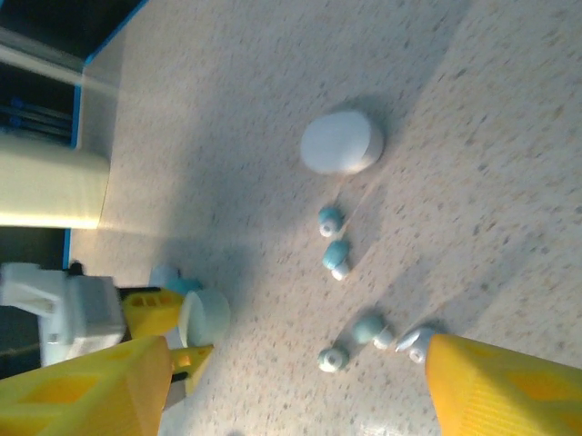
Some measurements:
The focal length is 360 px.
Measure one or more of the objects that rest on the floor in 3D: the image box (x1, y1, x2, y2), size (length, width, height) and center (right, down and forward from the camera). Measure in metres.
white oval container: [300, 111, 385, 174]; [0.057, 0.041, 0.027]; [0.037, -0.050, 0.253] m
blue plastic object: [317, 346, 349, 372]; [0.019, 0.015, 0.020]; [0.029, 0.099, 0.246] m
blue plastic object: [318, 206, 344, 237]; [0.022, 0.013, 0.018]; [0.030, 0.003, 0.259] m

